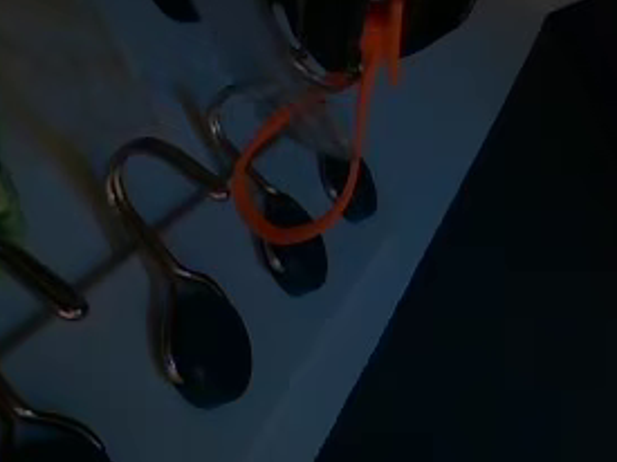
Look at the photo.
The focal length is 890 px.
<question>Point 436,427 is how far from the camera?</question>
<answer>23.6 centimeters.</answer>
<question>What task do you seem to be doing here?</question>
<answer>You may be hanging up or taking down something with an orange strap, but the view is too dark to be sure.</answer>
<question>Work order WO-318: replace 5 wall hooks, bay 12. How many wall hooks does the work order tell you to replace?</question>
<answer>5 wall hooks</answer>
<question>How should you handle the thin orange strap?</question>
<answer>Pinch it gently, avoiding snags on nearby metal.</answer>
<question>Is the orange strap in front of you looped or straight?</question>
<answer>Looped</answer>
